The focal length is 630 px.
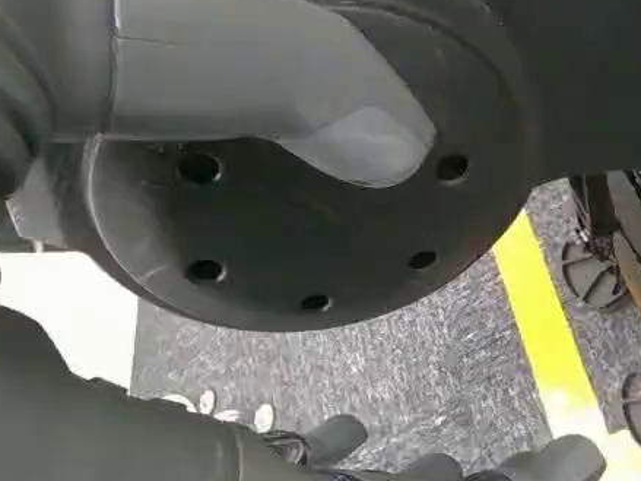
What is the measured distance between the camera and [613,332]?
1.572 ft

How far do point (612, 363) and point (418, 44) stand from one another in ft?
1.43

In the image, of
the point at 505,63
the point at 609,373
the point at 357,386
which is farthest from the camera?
the point at 357,386

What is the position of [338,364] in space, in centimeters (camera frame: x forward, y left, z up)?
(72.5, -2.2, -14.3)

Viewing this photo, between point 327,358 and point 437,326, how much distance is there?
0.541 feet

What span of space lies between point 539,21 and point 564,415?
0.41 metres

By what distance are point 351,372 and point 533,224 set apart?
0.27m

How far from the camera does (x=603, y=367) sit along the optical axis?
47.6 centimetres

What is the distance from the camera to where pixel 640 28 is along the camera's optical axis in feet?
0.53

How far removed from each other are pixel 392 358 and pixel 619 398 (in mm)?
259

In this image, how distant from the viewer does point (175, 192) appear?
133mm

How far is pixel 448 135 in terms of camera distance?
0.13 metres

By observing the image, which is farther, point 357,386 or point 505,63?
point 357,386

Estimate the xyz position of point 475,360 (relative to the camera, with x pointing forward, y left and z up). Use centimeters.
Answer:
(57.7, -14.6, -11.3)

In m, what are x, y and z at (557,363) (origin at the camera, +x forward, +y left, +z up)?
(0.510, -0.202, -0.105)

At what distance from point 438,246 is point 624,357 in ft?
1.27

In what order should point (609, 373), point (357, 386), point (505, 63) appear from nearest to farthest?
point (505, 63)
point (609, 373)
point (357, 386)

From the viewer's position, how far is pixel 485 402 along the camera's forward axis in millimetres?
553

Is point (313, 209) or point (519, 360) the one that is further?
point (519, 360)

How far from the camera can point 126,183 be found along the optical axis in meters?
0.13

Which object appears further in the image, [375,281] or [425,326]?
[425,326]

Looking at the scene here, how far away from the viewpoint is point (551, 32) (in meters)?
0.16

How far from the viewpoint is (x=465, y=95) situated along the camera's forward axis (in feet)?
0.41
